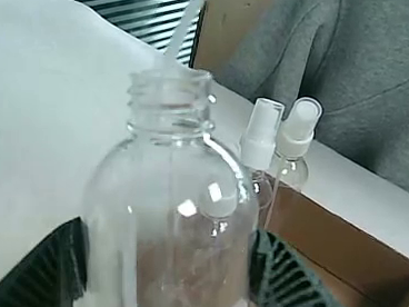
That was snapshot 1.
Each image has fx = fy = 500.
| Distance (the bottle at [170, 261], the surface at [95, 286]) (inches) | 0.9 |
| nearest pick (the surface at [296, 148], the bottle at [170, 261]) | bottle at [170, 261] |
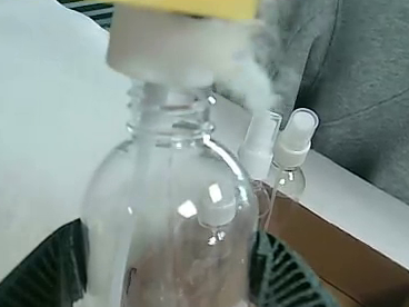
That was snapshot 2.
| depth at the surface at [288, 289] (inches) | 4.1 |
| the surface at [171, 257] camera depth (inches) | 4.7 |
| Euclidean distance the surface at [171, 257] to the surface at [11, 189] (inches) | 12.7 |
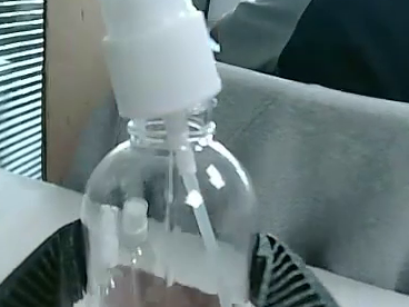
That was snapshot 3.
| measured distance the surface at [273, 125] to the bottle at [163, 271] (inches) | 16.6 |
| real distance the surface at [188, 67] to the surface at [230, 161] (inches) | 1.0 |
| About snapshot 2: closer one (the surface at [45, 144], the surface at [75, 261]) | surface at [75, 261] |
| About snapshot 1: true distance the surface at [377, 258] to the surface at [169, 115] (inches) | 11.6 |
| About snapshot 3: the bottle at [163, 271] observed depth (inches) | 4.5 |
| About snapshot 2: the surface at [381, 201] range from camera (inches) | 20.7 |
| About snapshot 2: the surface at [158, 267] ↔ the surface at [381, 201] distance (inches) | 17.6 |
